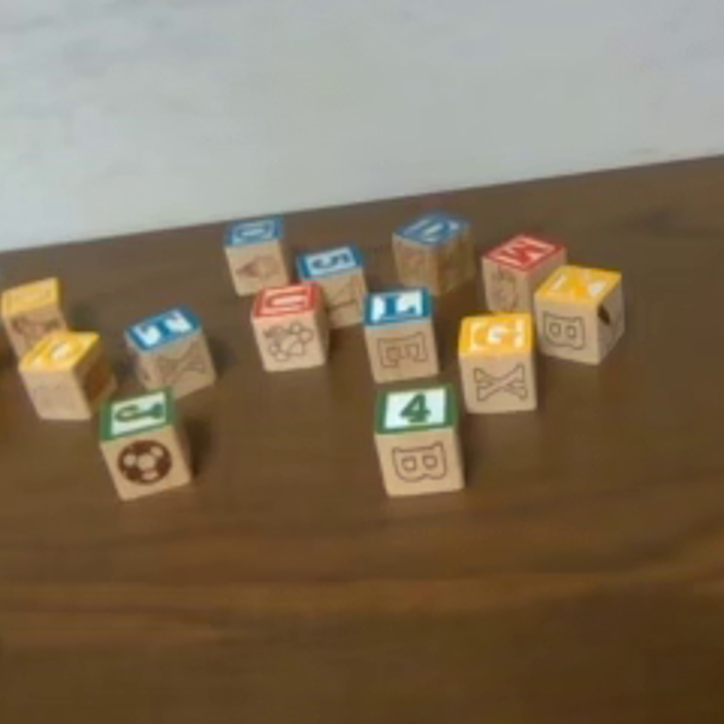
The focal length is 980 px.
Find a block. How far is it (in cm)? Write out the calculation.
Location: (420, 460)
Endpoints: (413, 386), (422, 491)
Span in pixels = sqrt((422 - 413)^2 + (491 - 386)^2) = 105 px
True span: about 4.0 cm
Distance = focal length * true span / span in pixels = 980 * 4.0 / 105 = 37.3 cm
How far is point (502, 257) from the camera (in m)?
0.466
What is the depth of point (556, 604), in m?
0.320
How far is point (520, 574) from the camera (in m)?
0.334
